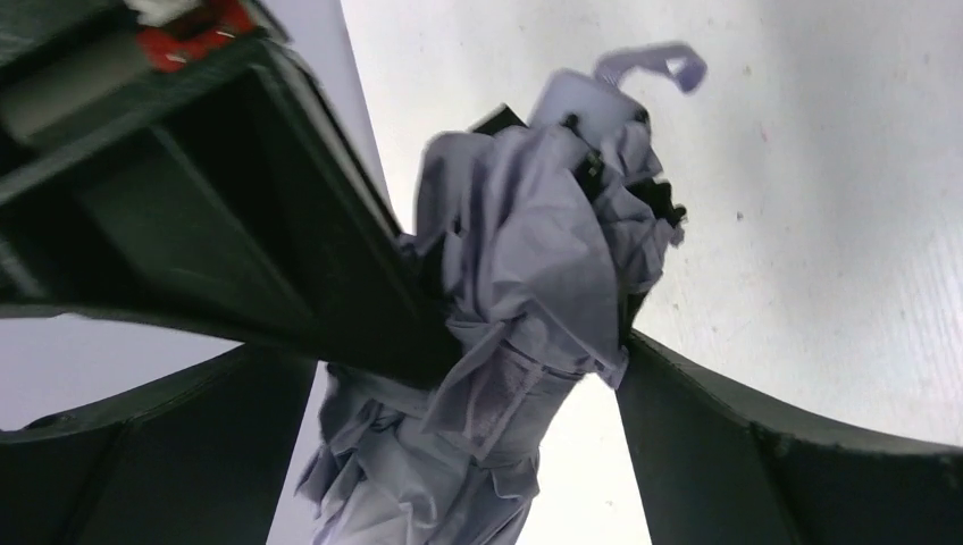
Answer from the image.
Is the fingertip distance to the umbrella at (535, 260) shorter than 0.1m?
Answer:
Yep
